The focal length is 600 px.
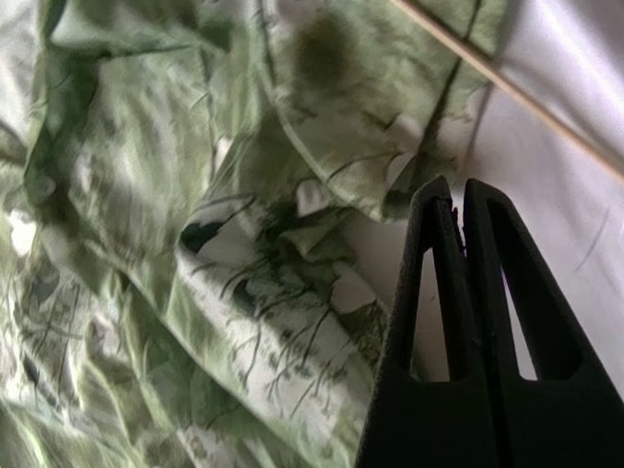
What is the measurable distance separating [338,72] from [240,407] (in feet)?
0.588

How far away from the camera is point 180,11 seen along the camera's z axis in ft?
0.995

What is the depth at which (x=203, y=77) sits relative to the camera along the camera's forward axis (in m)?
0.328

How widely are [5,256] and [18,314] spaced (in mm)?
51

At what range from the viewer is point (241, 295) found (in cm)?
27.8

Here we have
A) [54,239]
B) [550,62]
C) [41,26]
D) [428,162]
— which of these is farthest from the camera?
[54,239]

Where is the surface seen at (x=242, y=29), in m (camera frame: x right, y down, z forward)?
(-0.033, -0.101, 0.300)

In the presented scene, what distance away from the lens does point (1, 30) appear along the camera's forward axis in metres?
0.416

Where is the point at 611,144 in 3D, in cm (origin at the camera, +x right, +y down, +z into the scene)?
(11.3, -3.4, 20.9)

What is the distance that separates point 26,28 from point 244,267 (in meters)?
0.234

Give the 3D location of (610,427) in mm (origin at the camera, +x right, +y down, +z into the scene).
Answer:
(36, 24, 67)

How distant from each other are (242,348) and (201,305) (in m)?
0.030

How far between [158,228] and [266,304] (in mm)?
118

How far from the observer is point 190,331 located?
33.7 cm

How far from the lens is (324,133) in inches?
10.43

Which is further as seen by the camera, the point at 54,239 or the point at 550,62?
the point at 54,239

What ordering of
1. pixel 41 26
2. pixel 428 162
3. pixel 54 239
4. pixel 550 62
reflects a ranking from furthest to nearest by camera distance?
pixel 54 239 > pixel 41 26 > pixel 428 162 > pixel 550 62

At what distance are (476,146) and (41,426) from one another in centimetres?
41.6

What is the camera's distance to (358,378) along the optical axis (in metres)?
0.264

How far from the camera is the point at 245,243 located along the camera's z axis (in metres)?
0.285

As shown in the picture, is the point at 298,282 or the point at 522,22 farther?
the point at 298,282

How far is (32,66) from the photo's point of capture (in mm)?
404

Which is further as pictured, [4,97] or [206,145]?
[4,97]
